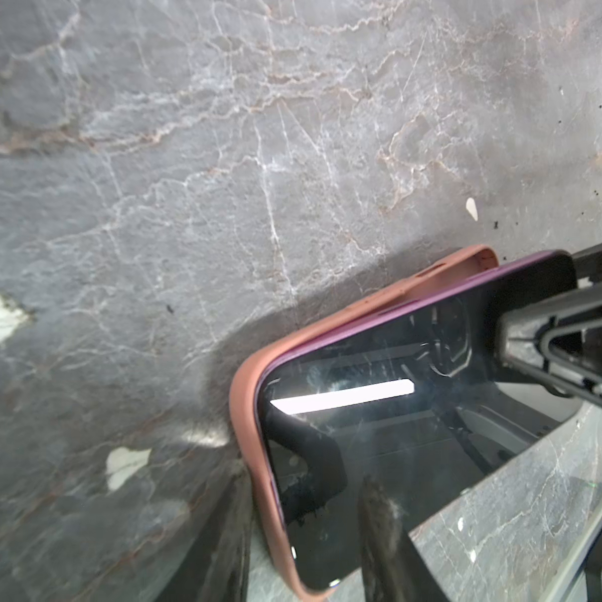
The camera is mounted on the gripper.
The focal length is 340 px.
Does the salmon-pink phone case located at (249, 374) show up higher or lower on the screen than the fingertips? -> The salmon-pink phone case located at (249, 374) is higher in the photo.
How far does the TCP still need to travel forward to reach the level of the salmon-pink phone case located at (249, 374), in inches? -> Around 0.5 inches forward.
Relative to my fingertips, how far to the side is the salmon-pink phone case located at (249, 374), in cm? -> For the salmon-pink phone case located at (249, 374): 1.4 centimeters to the left.
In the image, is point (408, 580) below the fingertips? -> Yes.
